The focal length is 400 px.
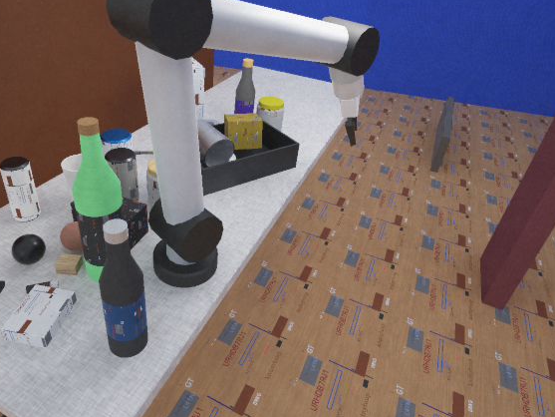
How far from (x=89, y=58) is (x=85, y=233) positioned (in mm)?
781

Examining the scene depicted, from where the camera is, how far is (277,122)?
1.240 m

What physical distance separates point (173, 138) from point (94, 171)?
147 mm

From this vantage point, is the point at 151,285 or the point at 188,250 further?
the point at 151,285

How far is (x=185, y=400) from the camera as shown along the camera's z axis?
1385mm

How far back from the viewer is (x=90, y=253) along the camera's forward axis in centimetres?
67.9

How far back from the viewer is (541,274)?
2168 mm

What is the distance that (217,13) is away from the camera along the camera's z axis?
508 millimetres

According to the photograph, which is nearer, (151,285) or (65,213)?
(151,285)

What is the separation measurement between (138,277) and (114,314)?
6.4 cm

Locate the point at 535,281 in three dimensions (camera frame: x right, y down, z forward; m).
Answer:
(1.233, 0.345, 2.120)

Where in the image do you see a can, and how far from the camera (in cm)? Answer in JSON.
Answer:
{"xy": [125, 171], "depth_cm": 84.1}

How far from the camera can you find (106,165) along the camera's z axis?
61.6 centimetres

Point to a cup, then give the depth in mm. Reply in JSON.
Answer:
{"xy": [218, 150], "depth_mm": 1039}

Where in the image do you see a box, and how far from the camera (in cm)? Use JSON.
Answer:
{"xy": [243, 130], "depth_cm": 105.0}

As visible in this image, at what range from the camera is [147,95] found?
0.527 m

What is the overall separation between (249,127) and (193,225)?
18.23 inches

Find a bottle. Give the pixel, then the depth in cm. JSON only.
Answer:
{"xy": [245, 90], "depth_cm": 117.1}

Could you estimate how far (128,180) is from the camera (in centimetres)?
85.8

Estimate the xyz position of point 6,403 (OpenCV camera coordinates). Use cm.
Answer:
(-36.7, 26.2, 53.3)
